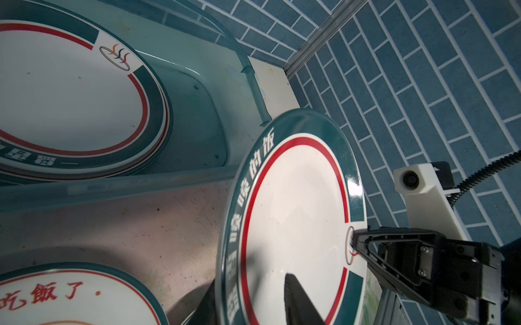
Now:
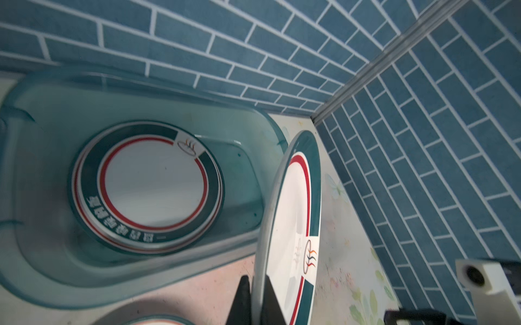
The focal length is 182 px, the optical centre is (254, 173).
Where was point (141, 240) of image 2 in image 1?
[30, 161]
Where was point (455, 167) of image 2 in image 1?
[423, 113]
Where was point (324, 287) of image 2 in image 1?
hidden
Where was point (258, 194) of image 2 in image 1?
[220, 136]
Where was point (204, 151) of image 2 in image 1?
[143, 66]
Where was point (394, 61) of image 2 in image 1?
out of view
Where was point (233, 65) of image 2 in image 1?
out of view
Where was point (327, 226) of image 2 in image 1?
hidden
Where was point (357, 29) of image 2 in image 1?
out of view
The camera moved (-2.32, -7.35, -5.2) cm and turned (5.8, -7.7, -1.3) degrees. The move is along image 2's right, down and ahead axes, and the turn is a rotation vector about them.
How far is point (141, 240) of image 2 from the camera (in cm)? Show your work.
In image 1: (30, 161)
Lens distortion: small, but non-square pixels can throw off triangulation
Depth by eye: about 22.8 cm
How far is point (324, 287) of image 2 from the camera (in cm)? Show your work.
In image 1: hidden, so can't triangulate
Depth by eye: about 39.2 cm
